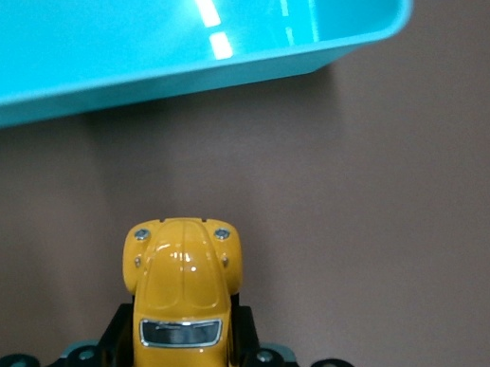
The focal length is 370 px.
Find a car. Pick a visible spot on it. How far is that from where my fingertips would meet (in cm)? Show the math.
Where the fingertips would meet: pixel (184, 339), depth ≈ 16.4 cm
Car: pixel (181, 283), depth ≈ 13.6 cm
Ahead = object depth - fingertip depth = 13.6 - 16.4 = -2.8 cm
Right of the fingertips ≈ 0.1 cm
Down from the fingertips ≈ -3.2 cm
Straight-line distance = sqrt(ahead^2 + right^2 + down^2) = sqrt((-2.8)^2 + 0.1^2 + (-3.2)^2) = 4.3 cm
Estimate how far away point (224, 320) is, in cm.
13.6
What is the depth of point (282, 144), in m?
0.273
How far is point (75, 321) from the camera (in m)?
0.288
